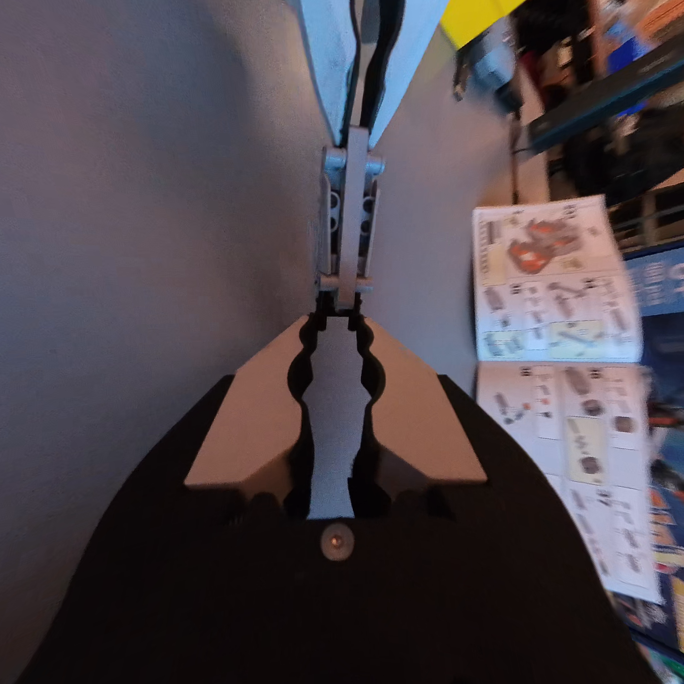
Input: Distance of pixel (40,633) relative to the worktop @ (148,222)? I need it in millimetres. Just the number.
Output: 154
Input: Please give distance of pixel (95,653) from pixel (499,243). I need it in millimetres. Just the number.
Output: 378
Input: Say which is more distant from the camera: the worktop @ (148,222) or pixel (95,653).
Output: worktop @ (148,222)
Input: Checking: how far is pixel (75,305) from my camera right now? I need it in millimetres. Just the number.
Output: 108
